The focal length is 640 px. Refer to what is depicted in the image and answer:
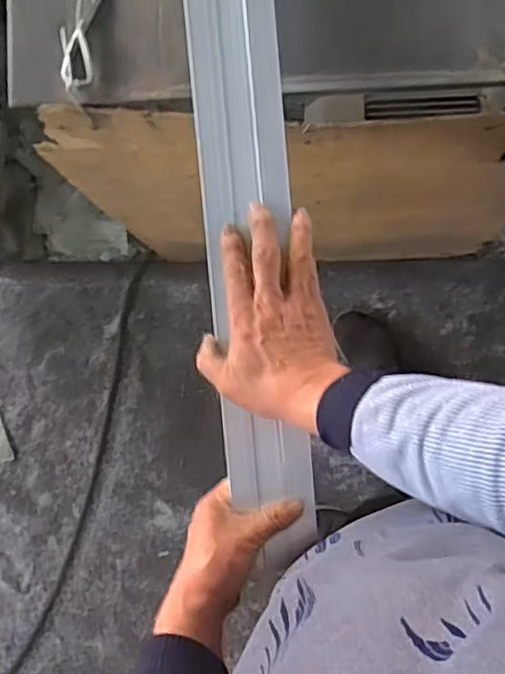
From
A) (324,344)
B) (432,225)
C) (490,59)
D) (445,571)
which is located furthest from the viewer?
(432,225)

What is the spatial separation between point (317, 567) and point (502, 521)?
0.12 m

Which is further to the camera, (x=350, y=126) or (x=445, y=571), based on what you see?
(x=350, y=126)

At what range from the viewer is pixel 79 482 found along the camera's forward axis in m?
1.46

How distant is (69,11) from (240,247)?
1.016 feet

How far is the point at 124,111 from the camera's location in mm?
664

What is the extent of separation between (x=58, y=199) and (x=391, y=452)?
4.006ft

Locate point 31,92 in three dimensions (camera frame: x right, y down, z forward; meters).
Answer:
(-0.221, -0.245, 0.678)

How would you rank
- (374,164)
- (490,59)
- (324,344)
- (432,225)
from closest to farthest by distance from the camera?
(324,344), (490,59), (374,164), (432,225)

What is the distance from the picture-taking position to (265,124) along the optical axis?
583mm

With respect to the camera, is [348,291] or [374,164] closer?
[374,164]

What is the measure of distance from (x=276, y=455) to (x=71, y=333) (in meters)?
1.01

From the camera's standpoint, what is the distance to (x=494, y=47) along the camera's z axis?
2.049ft

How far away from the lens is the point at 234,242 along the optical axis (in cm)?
56.5

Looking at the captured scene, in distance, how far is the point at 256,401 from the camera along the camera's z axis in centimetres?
53.8

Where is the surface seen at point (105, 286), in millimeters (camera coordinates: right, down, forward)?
(-330, -112, 1495)

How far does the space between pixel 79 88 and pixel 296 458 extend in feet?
1.38

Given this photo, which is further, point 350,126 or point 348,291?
point 348,291

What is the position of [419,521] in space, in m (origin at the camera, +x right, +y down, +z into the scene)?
(0.130, 0.143, 0.477)

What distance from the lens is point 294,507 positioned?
567 millimetres

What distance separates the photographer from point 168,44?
661 mm

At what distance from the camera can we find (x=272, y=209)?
580 millimetres

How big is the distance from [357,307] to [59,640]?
1012mm
